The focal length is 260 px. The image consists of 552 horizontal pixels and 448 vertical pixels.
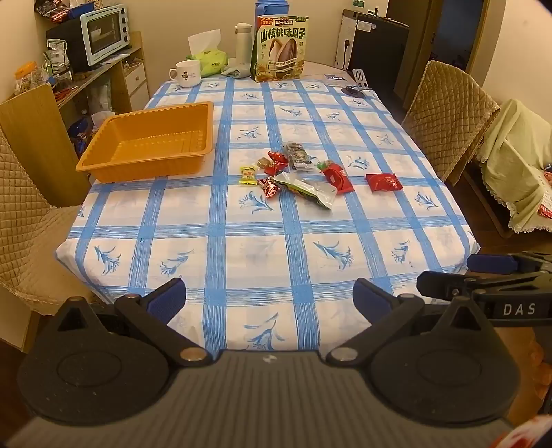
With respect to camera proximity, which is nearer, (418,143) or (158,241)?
(158,241)

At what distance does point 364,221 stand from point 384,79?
1150 millimetres

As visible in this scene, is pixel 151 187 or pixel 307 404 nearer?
pixel 307 404

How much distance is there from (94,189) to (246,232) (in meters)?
0.339

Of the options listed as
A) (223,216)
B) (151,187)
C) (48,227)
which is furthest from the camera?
(48,227)

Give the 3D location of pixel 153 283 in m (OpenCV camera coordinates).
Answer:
(-0.164, 0.092, 0.328)

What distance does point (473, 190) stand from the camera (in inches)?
68.59

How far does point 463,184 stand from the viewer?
1.794 meters

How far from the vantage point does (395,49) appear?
101.4cm

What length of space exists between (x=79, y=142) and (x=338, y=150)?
1092 mm

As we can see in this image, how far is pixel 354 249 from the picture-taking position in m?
0.388

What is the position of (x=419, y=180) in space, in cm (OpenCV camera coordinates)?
(34.7, -8.7, 51.8)

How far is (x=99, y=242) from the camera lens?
0.362 m

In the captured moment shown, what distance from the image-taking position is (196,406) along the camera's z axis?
0.135ft

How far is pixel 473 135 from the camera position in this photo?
2.421 feet

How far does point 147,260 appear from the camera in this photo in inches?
13.78

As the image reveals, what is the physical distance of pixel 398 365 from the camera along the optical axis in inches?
1.96

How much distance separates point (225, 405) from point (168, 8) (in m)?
1.719

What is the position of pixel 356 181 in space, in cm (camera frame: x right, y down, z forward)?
(17.4, -7.3, 49.2)

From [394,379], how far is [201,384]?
4.4cm

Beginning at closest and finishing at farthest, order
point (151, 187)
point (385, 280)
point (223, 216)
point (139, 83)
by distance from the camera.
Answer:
point (385, 280) < point (223, 216) < point (151, 187) < point (139, 83)

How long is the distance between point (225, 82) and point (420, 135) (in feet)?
2.962

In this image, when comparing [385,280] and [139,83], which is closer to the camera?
[385,280]
